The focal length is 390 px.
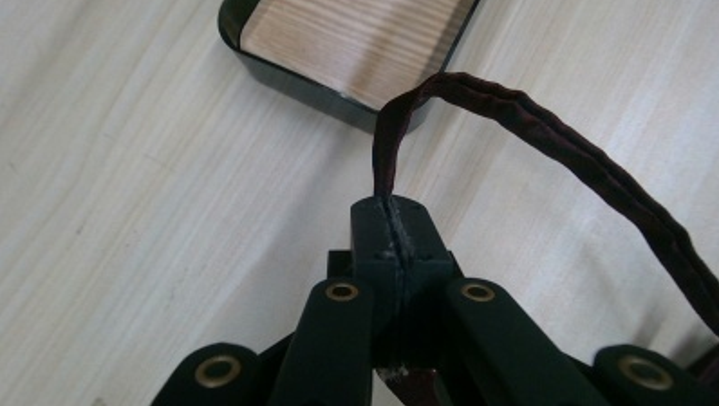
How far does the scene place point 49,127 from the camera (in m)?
0.19

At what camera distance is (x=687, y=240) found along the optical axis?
151mm

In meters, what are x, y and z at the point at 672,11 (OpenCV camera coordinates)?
(0.145, -0.089, 0.184)

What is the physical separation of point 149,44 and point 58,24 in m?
0.05

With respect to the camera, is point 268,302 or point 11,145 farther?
point 11,145

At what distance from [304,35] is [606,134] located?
14.5 centimetres

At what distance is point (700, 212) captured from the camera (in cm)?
16.9

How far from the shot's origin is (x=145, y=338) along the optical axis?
0.17 m

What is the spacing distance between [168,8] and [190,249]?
128 mm

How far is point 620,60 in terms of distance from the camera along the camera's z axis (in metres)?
0.18

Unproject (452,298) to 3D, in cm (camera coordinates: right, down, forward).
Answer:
(1.7, 1.8, 7.4)

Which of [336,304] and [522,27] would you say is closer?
[336,304]

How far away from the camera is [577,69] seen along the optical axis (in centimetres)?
18.2

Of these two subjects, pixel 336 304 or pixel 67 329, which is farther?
pixel 67 329

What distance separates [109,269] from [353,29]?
16.0cm

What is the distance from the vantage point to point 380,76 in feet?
0.59

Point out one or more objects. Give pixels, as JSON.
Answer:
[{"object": "strap", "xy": [546, 130]}, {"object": "wood-floored tray", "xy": [302, 83]}]

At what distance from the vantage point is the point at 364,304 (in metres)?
0.07
